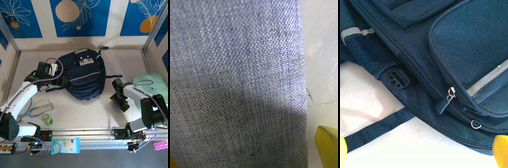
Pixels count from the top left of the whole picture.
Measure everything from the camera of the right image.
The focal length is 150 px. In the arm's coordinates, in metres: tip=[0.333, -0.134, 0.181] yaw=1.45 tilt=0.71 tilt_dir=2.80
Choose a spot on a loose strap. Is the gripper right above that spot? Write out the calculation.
Loose strap: at (375, 132)
Going straight down, the gripper lands at: (402, 132)
Error right in the image ≈ -0.042 m
Error up in the image ≈ 0.001 m
Image right, in the arm's axes = (cos(yaw), sin(yaw)) = (cos(1.45), sin(1.45)) = (0.121, 0.993)
Image up, in the arm's axes = (-sin(yaw), cos(yaw)) = (-0.993, 0.121)
Move = error right × image right + error up × image up = -0.042 × (0.121, 0.993) + 0.001 × (-0.993, 0.121) = (-0.006, -0.042) m
Goal = tip + move = (0.333, -0.134) + (-0.006, -0.042) = (0.327, -0.176) m
Distance to move = √((-0.006)² + (-0.042)²) = 0.042 m
Lined up (within 0.02 m)? 0.042 ≥ 0.02, so no
